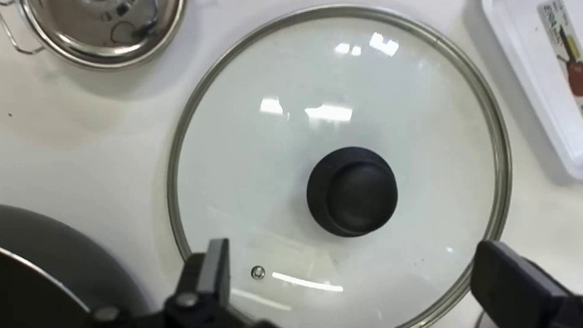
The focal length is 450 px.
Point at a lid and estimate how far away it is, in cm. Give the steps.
Position in the image: (252, 180)
Edges: (255, 317), (428, 28)
Span in the image = sqrt((428 - 255)^2 + (317 - 28)^2) = 337 px
Real span ≈ 24.9 cm
Distance = focal length * real span / span in the image = 450 * 24.9 / 337 = 33.2 cm
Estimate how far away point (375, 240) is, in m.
0.341
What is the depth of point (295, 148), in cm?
32.6
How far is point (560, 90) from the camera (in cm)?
32.1
